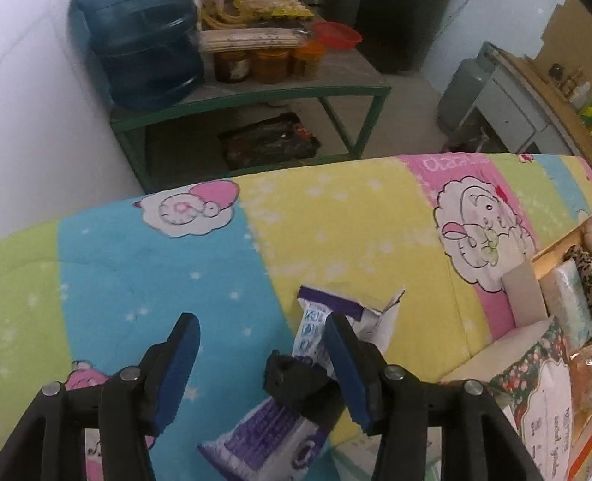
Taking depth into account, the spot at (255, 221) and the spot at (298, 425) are 11.3 cm apart.
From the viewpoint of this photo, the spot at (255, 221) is 16.5 cm away.
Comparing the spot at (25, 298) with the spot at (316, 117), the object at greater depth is the spot at (316, 117).
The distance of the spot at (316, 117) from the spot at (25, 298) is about 136.5 cm.
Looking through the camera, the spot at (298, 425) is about 9.3 cm away.
